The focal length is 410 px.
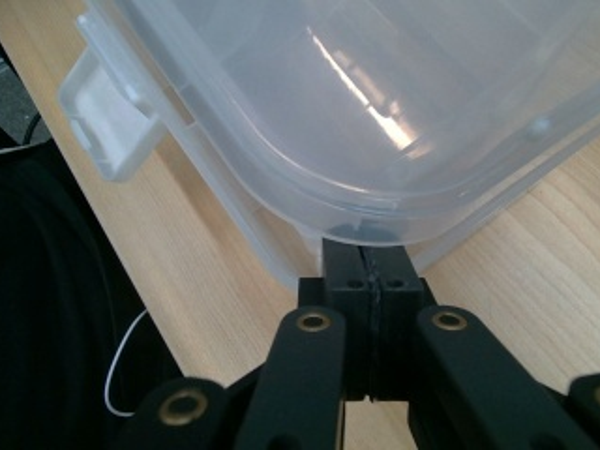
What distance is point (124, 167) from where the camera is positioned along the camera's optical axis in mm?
203

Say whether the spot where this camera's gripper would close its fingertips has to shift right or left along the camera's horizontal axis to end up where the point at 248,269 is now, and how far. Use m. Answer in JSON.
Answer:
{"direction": "left", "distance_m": 0.046}

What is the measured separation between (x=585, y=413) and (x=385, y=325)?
0.114ft

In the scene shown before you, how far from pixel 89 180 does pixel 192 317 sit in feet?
0.404

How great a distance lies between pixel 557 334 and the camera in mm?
214

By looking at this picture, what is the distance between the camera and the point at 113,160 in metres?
0.207

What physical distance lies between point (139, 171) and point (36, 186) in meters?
0.134

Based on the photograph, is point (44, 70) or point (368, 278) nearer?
point (368, 278)

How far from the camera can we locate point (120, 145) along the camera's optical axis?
0.674 ft

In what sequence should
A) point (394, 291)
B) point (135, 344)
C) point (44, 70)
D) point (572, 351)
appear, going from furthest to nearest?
point (44, 70)
point (135, 344)
point (572, 351)
point (394, 291)

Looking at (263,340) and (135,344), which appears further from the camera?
(135,344)

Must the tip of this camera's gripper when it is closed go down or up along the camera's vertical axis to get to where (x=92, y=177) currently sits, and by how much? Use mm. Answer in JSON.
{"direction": "up", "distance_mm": 39}

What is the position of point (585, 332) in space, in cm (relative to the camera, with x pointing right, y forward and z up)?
(15.6, 21.2, -5.9)

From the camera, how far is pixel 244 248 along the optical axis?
0.256m

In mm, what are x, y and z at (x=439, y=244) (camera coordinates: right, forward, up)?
(82, 235, -12)

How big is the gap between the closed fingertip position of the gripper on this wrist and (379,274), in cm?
2.8

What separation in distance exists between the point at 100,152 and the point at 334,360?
0.192 metres

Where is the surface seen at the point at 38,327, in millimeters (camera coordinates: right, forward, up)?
(-155, 251, -61)

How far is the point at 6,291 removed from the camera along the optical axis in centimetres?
25.3

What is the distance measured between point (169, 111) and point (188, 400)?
148mm

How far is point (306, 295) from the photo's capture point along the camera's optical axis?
0.091m

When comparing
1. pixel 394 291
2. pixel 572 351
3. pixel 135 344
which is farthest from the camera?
pixel 135 344

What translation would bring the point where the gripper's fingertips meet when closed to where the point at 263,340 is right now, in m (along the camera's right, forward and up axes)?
(-0.036, 0.125, -0.060)

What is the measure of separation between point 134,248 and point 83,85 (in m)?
0.100

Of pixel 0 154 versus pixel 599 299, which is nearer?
pixel 599 299

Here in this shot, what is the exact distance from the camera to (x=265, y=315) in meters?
0.241

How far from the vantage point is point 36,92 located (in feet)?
1.040
